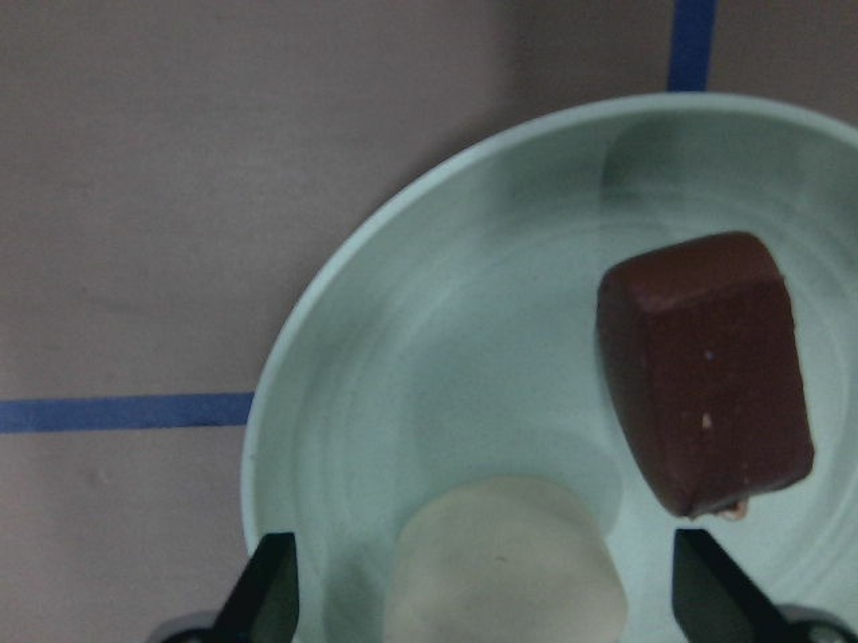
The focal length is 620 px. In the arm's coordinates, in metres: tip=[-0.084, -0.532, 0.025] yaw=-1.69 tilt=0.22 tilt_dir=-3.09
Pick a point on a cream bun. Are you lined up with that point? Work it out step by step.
Cream bun: at (503, 563)
Going straight down, the gripper lands at: (480, 546)
Gap right in the picture: about 0.003 m
Gap up in the picture: about 0.006 m, after correcting for the viewing angle (in raw pixels, the point is below the landing spot)
Picture right, in the arm's axes = (cos(yaw), sin(yaw)) = (cos(-1.69), sin(-1.69)) = (-0.119, -0.993)
Picture up, in the arm's axes = (-sin(yaw), cos(yaw)) = (0.993, -0.119)
Move = gap right * picture right + gap up * picture up = 0.003 * (-0.119, -0.993) + 0.006 * (0.993, -0.119) = (0.006, -0.004) m
New position = tip + move = (-0.084, -0.532) + (0.006, -0.004) = (-0.078, -0.536) m
Distance to move = sqrt(0.006^2 + (-0.004)^2) = 0.007 m
Lined up (within 0.02 m)? 0.007 < 0.02, so yes
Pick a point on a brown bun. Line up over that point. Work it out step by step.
Brown bun: at (704, 367)
Going straight down, the gripper lands at: (480, 546)
Gap right in the picture: about 0.041 m
Gap up in the picture: about 0.057 m
Picture right, in the arm's axes = (cos(yaw), sin(yaw)) = (cos(-1.69), sin(-1.69)) = (-0.119, -0.993)
Picture up, in the arm's axes = (-sin(yaw), cos(yaw)) = (0.993, -0.119)
Move = gap right * picture right + gap up * picture up = 0.041 * (-0.119, -0.993) + 0.057 * (0.993, -0.119) = (0.052, -0.047) m
New position = tip + move = (-0.084, -0.532) + (0.052, -0.047) = (-0.032, -0.579) m
Distance to move = sqrt(0.052^2 + (-0.047)^2) = 0.070 m
Lined up to begin with (within 0.02 m)? 0.070 >= 0.02, so no
